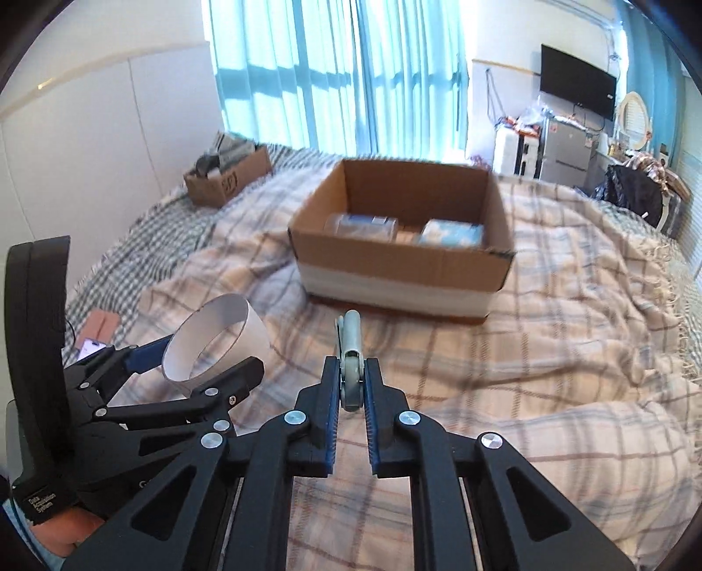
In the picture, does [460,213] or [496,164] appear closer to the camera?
[460,213]

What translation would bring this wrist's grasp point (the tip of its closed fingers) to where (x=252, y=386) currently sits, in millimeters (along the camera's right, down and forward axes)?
(-60, 18, 18)

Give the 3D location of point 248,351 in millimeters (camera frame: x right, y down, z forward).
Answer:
(-64, 35, 159)

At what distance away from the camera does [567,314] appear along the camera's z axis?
0.250m

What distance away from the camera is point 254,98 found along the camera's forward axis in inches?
36.25

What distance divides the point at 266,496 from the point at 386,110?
253.3cm

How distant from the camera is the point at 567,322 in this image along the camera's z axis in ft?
0.792

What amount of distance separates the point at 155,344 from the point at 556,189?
0.662 m

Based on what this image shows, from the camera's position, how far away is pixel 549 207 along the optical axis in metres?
0.394

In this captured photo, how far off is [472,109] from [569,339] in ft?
7.266

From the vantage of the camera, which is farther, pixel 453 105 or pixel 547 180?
pixel 453 105

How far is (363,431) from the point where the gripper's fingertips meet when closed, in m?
0.099

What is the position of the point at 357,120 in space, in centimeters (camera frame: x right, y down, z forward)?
(5.4, -150.2, 199.3)

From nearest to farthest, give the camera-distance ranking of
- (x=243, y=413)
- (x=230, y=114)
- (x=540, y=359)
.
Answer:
1. (x=540, y=359)
2. (x=243, y=413)
3. (x=230, y=114)

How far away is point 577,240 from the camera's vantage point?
1.089 feet

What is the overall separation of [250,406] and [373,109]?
7.987 ft

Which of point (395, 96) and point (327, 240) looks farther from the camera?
point (395, 96)

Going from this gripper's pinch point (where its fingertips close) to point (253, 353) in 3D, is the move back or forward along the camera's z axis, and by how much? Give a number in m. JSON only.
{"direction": "forward", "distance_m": 0.033}

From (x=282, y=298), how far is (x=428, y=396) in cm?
20.6

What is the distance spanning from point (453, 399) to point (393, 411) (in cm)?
17.1

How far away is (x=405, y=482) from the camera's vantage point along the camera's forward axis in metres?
0.145

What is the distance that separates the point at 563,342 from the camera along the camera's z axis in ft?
0.697

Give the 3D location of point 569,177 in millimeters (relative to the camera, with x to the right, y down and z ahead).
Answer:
(1569, -845, 1333)

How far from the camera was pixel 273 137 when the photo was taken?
1.101m

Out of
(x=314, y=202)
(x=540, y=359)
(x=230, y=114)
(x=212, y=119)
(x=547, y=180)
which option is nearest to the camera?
(x=540, y=359)

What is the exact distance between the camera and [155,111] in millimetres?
477

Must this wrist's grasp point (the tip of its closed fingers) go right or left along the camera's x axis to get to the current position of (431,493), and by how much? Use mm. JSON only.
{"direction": "right", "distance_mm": 16}
